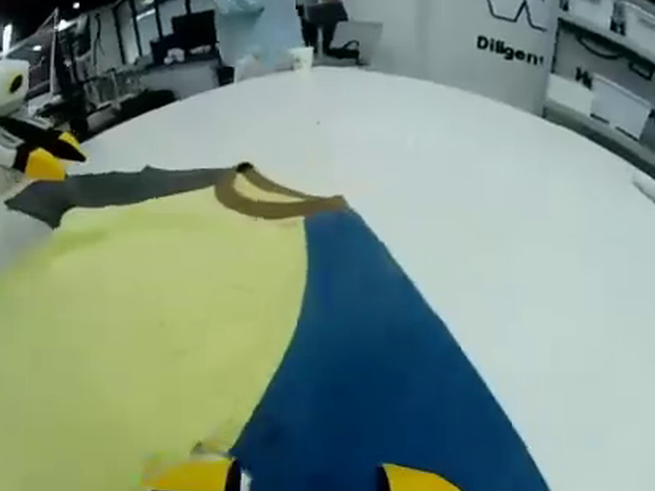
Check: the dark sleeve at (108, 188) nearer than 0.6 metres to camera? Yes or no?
Yes
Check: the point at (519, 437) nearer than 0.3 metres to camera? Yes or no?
Yes
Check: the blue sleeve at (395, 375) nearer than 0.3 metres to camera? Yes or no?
Yes
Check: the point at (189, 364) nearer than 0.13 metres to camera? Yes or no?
No
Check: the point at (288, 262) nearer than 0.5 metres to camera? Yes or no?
Yes
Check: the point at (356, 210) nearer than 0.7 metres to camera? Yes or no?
Yes
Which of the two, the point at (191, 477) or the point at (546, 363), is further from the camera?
The point at (546, 363)
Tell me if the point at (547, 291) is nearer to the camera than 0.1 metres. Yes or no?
No
